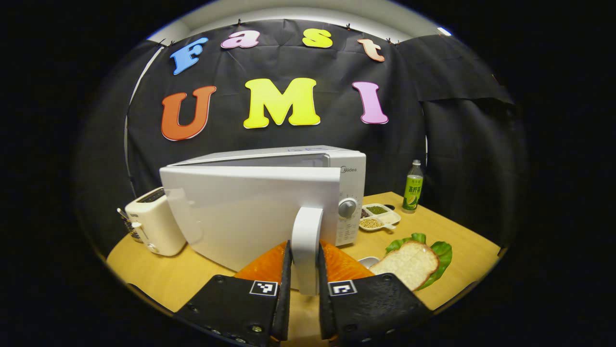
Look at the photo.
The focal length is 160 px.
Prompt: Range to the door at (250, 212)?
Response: Around 150 mm

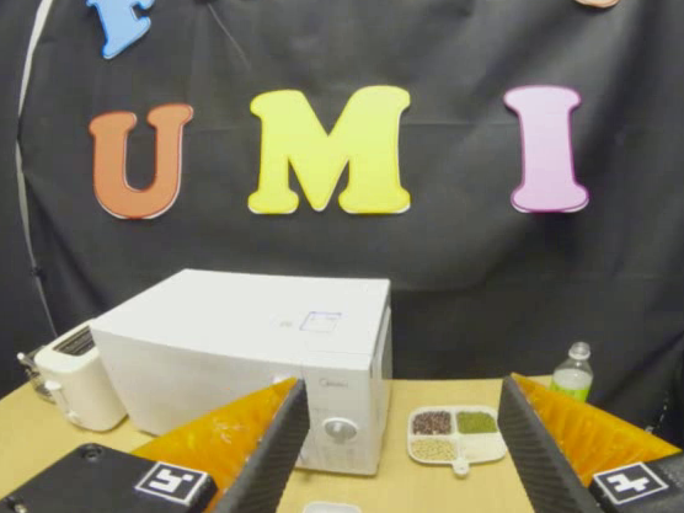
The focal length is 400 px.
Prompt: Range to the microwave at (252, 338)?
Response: Around 470 mm

